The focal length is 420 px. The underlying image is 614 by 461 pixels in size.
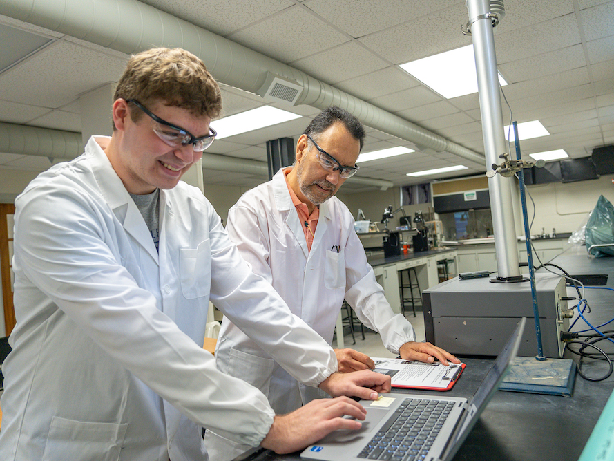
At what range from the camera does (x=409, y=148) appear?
21.9 ft

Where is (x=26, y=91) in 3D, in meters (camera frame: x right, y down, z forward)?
(-2.23, -1.10, 3.40)

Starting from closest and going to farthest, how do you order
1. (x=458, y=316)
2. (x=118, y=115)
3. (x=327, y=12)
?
1. (x=118, y=115)
2. (x=458, y=316)
3. (x=327, y=12)

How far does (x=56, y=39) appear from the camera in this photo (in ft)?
8.69

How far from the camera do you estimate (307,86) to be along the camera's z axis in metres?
3.55

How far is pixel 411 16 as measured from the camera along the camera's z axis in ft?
9.24

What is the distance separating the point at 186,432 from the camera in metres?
1.01

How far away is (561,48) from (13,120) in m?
5.03

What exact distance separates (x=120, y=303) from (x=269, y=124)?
4.35 meters

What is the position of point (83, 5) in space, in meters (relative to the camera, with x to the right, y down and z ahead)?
(-1.13, -1.13, 2.15)

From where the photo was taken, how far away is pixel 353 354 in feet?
3.88

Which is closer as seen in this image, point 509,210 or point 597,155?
point 509,210

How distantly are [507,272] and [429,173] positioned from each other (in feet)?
28.1

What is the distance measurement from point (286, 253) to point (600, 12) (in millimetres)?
3105

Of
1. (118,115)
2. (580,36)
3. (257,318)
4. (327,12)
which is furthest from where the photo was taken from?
(580,36)

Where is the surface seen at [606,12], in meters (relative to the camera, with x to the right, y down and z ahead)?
(2.15, -1.56, 2.95)

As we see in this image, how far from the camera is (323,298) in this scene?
1.50 meters

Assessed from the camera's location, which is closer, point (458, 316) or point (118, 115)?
point (118, 115)

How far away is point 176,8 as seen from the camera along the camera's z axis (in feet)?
8.51

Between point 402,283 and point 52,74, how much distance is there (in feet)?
16.0

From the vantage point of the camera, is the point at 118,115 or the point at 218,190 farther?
the point at 218,190

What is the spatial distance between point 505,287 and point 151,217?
104cm

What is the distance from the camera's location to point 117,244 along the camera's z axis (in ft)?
3.04
